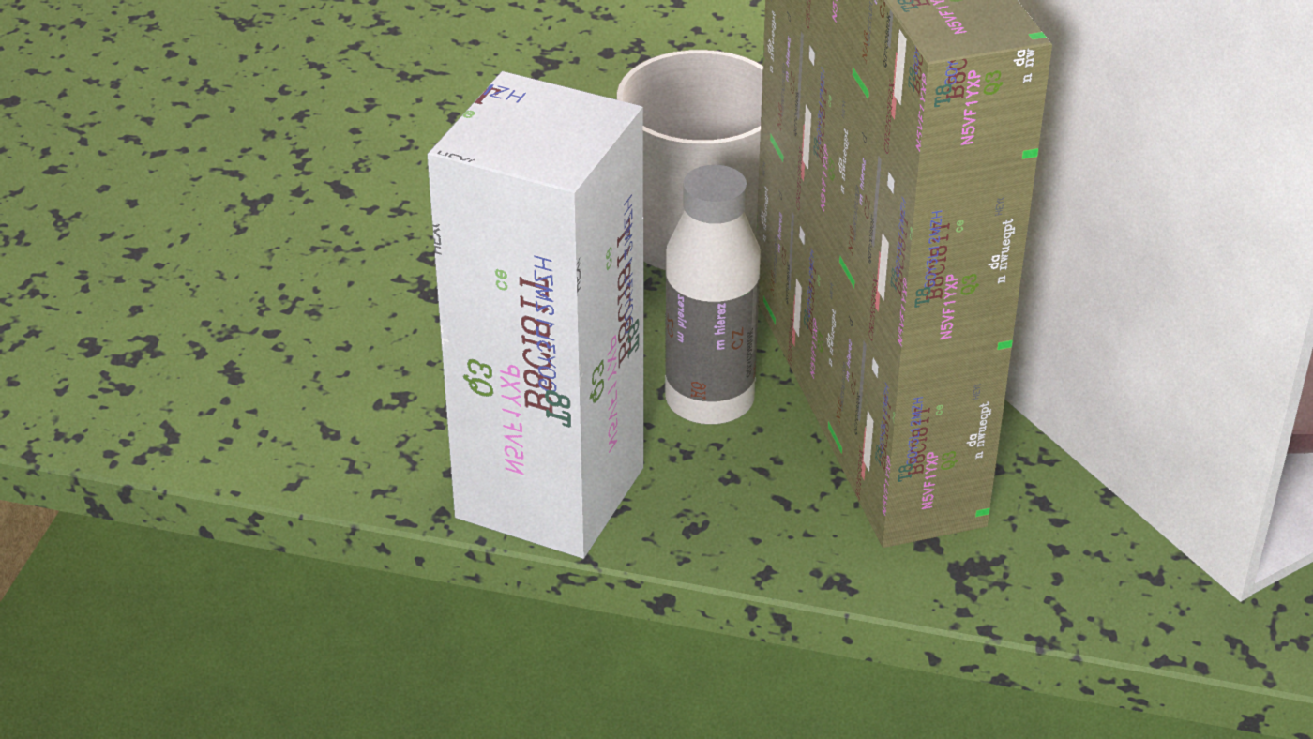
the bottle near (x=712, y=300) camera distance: 1.103 m
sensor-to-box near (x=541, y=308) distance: 0.991 m
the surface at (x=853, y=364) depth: 1.079 m
